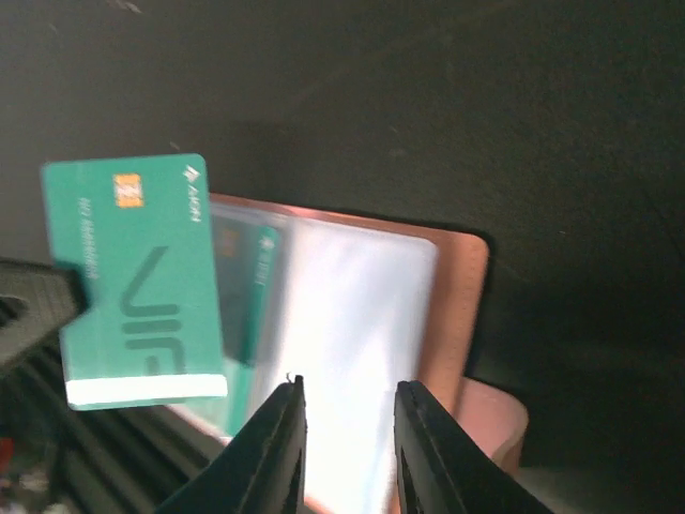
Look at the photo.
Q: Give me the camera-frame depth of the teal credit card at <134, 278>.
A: About 14.1 centimeters
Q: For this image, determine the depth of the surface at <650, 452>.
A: About 9.6 centimeters
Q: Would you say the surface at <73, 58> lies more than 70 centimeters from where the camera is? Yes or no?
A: No
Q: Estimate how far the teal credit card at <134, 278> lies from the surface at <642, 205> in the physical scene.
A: About 14.9 centimeters
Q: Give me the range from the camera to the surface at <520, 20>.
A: About 11.8 centimeters
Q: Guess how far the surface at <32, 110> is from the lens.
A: About 34.0 centimeters
